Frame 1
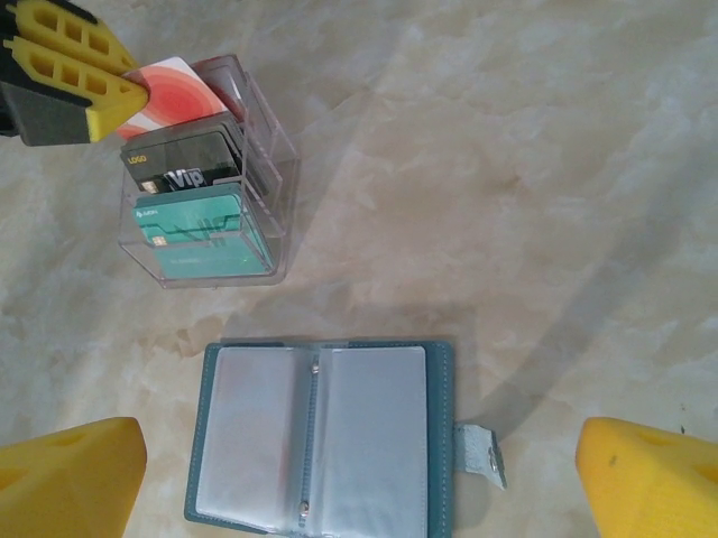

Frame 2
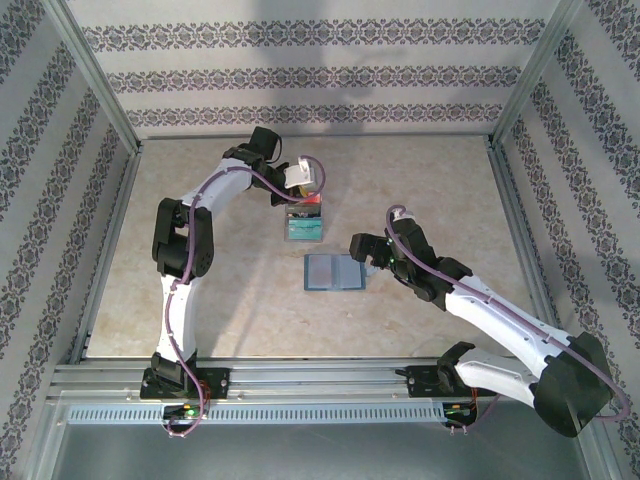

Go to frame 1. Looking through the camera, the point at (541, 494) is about 19.6cm away.
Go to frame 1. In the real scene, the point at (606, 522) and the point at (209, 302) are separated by 26.9cm, point to point.
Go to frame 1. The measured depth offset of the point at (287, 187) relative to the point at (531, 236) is 6.9cm.
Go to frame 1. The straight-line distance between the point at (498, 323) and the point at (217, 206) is 17.4cm.
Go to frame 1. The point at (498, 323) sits 22.6cm from the camera.
